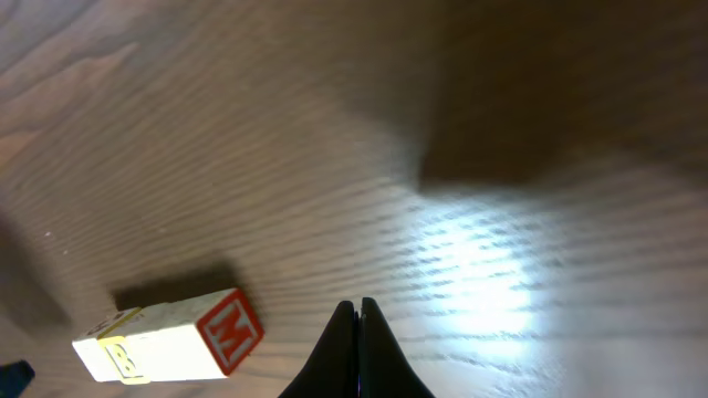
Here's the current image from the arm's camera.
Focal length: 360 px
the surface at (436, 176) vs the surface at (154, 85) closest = surface at (436, 176)
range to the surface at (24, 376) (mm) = 248
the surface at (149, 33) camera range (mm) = 146
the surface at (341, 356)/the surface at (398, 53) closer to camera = surface at (341, 356)
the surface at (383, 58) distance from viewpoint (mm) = 112
